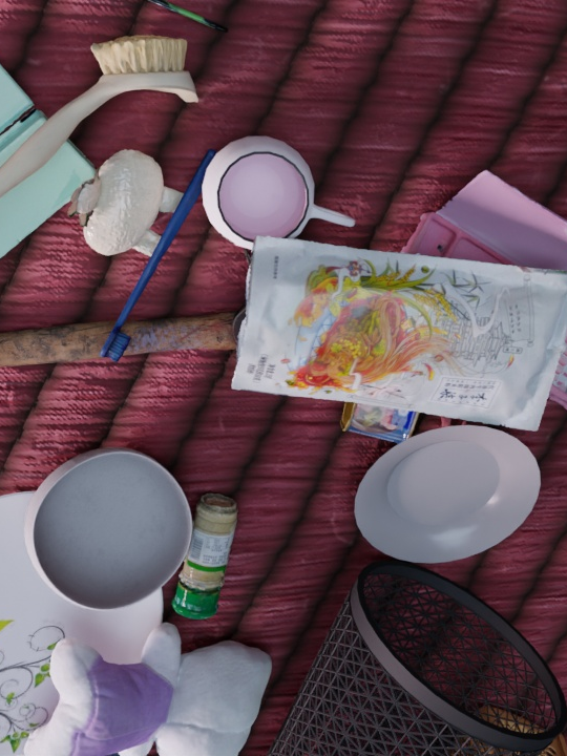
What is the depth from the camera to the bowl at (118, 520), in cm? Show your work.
Opposite edges: (26, 529), (191, 529)
True size parallel to the image plane ≈ 14.1 cm
Apparent size = 191 − 26 = 165 px
Focal length ≈ 960 px
Depth = focal length × true size ÷ apparent size = 960 × 14.1 ÷ 165 = 82.0 cm
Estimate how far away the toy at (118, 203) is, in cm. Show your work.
Opposite edges: (149, 155), (98, 253)
True size parallel to the image plane ≈ 8.7 cm
Apparent size = √((149 − 98)² + (253 − 155)²) = 110 px
Depth = focal length × true size ÷ apparent size = 960 × 8.7 ÷ 110 = 75.9 cm
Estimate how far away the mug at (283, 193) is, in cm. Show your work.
Opposite edges: (208, 219), (353, 219)
True size parallel to the image plane ≈ 11.7 cm
Apparent size = 353 − 208 = 145 px
Depth = focal length × true size ÷ apparent size = 960 × 11.7 ÷ 145 = 77.5 cm
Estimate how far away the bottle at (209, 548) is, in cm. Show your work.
Opposite edges: (223, 494), (190, 619)
True size parallel to the image plane ≈ 11.6 cm
Apparent size = √((223 − 190)² + (619 − 494)²) = 129 px
Depth = focal length × true size ÷ apparent size = 960 × 11.6 ÷ 129 = 86.3 cm
